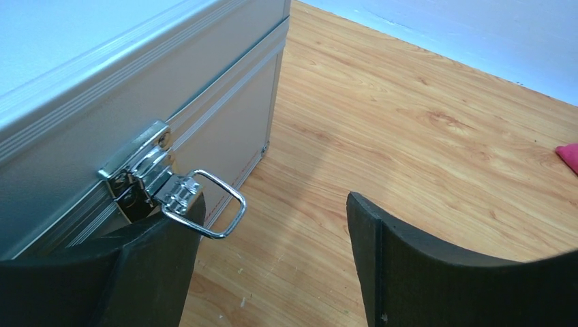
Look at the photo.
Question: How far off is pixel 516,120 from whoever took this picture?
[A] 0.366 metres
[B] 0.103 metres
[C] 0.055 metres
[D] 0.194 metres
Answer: [A] 0.366 metres

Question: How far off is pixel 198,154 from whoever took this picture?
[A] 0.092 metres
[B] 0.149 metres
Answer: [B] 0.149 metres

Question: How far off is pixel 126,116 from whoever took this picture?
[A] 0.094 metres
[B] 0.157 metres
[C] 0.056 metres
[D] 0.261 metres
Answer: [A] 0.094 metres

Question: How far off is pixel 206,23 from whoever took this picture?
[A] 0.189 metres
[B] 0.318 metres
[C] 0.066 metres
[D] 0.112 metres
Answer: [D] 0.112 metres

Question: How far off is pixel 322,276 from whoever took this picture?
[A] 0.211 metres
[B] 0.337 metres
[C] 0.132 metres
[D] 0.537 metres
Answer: [A] 0.211 metres

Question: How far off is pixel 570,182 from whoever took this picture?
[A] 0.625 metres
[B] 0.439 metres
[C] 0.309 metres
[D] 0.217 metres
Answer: [C] 0.309 metres

